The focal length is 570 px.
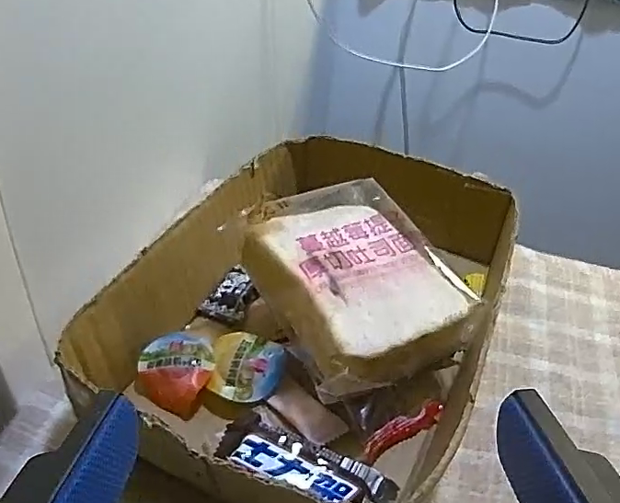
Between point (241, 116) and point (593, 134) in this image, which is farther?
point (593, 134)

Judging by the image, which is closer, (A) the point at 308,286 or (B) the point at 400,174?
(A) the point at 308,286

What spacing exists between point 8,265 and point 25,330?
1.59 inches

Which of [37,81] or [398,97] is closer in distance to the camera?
[37,81]

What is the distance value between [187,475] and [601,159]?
0.743 metres

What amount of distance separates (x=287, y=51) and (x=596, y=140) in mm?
460

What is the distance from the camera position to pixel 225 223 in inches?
13.79

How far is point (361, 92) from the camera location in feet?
2.657

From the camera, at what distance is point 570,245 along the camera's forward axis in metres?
0.831

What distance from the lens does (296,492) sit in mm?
181

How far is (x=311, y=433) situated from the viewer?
0.263 meters

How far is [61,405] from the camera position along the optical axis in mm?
274

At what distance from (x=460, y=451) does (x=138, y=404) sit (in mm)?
166

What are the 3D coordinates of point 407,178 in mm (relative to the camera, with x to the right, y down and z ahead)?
(69, -51, 394)

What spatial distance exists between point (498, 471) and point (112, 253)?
27.0 cm

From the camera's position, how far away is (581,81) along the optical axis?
2.280 feet

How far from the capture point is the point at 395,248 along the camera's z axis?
289 mm

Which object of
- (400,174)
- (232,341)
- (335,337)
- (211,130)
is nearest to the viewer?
(335,337)

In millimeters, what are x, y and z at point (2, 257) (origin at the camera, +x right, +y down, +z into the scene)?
(-148, 3, 245)

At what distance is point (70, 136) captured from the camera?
11.29 inches

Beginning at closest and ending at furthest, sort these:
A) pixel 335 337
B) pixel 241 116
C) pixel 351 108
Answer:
pixel 335 337, pixel 241 116, pixel 351 108

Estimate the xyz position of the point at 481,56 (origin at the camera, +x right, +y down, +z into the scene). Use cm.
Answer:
(23.6, -26.9, 72.5)

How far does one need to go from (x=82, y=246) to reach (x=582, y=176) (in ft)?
2.324
